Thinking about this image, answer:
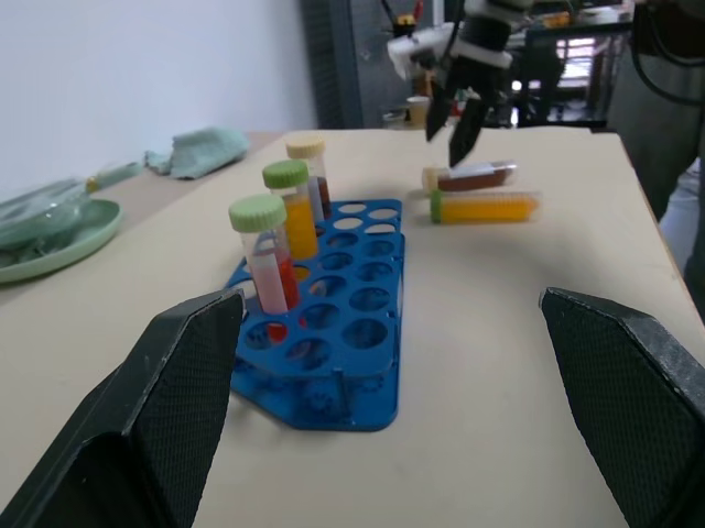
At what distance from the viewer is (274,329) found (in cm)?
28.4

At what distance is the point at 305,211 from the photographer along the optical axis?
33.4 centimetres

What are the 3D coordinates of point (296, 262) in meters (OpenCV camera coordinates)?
(-0.043, -0.003, 0.345)

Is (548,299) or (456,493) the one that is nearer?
(548,299)

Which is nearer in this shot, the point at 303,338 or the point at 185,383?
the point at 185,383

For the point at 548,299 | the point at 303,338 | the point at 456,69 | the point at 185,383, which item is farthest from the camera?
the point at 456,69

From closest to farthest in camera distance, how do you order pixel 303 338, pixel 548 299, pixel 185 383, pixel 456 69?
pixel 185 383 < pixel 548 299 < pixel 303 338 < pixel 456 69

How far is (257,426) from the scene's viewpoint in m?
0.261

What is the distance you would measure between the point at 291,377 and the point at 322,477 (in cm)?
5.4

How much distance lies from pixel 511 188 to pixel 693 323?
269 millimetres

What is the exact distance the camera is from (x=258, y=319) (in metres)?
0.284

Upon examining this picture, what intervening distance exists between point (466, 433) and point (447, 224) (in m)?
0.264

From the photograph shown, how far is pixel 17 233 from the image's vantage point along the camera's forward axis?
0.475 meters

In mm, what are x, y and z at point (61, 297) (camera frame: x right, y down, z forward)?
(-289, 31, 429)

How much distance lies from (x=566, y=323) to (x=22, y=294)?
20.52 inches

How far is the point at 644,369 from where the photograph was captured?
6.6cm

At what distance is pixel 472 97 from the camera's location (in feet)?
1.449

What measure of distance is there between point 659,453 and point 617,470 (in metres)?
0.012

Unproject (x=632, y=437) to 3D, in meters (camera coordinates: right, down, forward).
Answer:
(0.046, 0.028, 0.070)

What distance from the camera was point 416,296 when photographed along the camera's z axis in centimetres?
36.0

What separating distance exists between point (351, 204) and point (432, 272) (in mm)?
111

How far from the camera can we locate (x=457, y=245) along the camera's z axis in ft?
1.388

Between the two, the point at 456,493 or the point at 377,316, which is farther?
the point at 377,316
